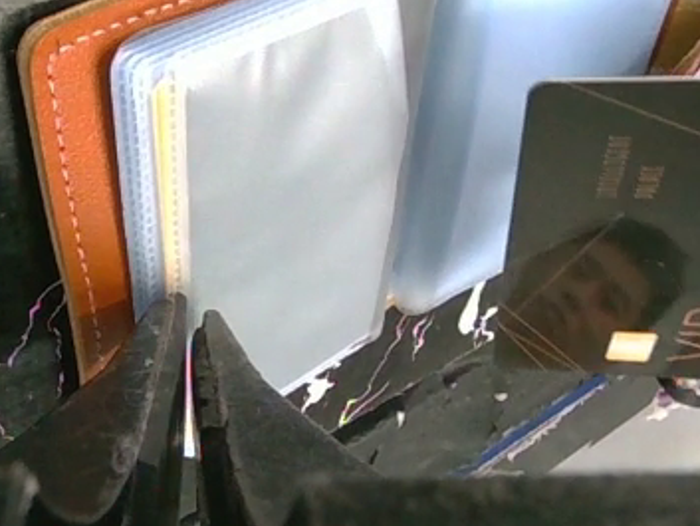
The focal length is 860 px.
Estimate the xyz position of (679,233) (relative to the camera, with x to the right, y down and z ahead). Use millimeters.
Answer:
(60, -6, 173)

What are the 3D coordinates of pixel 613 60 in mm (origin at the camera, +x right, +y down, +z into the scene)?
(56, -44, 195)

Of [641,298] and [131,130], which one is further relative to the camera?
[641,298]

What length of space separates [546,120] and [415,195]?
3.1 centimetres

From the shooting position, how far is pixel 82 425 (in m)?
0.087

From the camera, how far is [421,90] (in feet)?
0.533

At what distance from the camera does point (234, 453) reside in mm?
83

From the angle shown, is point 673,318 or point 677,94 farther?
point 673,318

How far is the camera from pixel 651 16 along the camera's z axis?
0.641ft

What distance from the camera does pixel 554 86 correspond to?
0.158 m

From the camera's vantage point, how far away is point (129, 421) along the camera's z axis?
0.295ft

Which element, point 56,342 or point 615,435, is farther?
point 615,435

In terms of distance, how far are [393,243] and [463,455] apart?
0.181 meters

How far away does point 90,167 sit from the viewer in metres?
0.120

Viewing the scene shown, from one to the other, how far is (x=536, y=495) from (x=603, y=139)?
0.449ft

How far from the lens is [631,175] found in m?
0.167

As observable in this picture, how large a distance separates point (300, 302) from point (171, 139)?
5.8 cm
